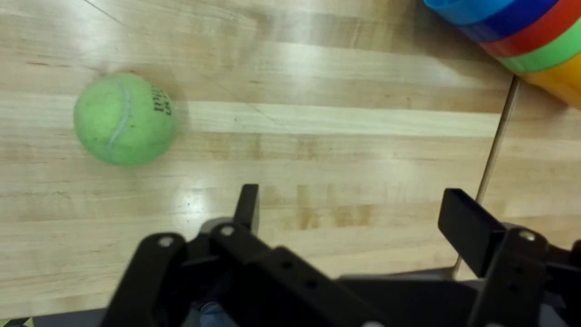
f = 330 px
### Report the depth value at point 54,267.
about 289 millimetres

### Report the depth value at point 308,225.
about 348 millimetres

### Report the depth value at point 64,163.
about 263 millimetres

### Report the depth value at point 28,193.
about 263 millimetres

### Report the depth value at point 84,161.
about 266 millimetres

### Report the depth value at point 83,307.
about 308 millimetres

